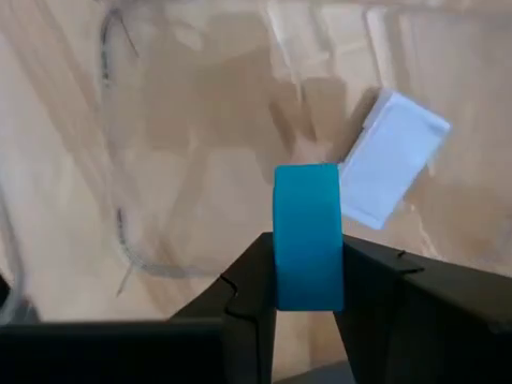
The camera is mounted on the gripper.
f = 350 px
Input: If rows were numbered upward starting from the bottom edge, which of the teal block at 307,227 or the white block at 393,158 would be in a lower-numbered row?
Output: the teal block
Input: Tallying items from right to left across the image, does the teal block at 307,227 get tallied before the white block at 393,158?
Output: no
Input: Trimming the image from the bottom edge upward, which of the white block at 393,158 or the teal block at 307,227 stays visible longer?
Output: the white block
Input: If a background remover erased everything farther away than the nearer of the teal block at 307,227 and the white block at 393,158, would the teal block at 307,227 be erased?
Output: no
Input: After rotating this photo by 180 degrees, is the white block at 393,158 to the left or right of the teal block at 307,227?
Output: left
